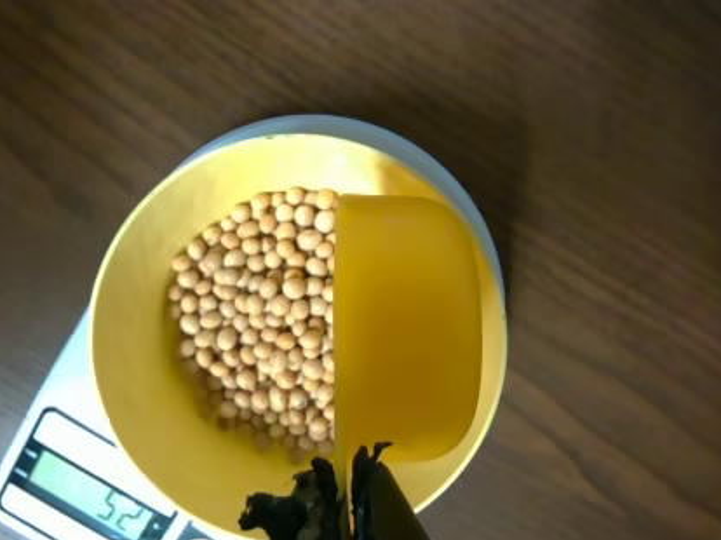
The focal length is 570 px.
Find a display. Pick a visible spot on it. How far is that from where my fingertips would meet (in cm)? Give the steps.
Where the fingertips would meet: at (326, 518), depth ≈ 9.5 cm
Display: at (60, 478), depth ≈ 23.2 cm
Ahead = object depth - fingertip depth = 23.2 - 9.5 = 13.7 cm
Right of the fingertips ≈ -11.0 cm
Down from the fingertips ≈ 3.4 cm
Total distance = √(ahead² + right² + down²) = √(13.7² + (-11.0)² + 3.4²) = 17.9 cm
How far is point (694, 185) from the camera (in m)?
0.238
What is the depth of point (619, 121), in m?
0.235
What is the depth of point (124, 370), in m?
0.171
